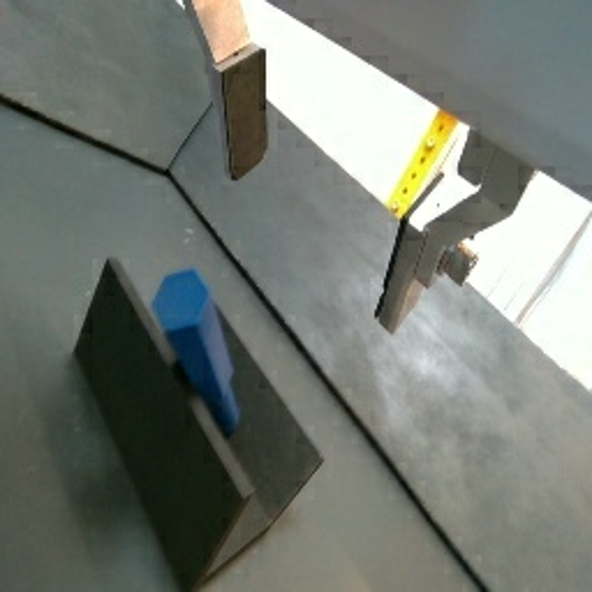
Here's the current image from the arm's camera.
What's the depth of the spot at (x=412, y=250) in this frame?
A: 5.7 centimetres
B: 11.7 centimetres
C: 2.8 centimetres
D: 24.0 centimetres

B

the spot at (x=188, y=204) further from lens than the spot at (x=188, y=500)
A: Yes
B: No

A

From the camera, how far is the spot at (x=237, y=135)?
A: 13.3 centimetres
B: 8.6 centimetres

A

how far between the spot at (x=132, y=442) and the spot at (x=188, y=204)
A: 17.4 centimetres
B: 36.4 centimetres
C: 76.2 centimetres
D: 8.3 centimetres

B

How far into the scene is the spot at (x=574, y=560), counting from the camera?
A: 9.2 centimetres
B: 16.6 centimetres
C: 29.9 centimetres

C

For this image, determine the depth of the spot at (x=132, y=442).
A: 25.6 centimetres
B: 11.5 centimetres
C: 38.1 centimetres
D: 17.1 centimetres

D

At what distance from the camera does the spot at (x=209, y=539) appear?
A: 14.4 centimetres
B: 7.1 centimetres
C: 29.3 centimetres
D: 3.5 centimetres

A

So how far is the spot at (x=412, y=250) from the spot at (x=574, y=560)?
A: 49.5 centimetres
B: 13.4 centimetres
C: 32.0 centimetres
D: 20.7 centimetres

C

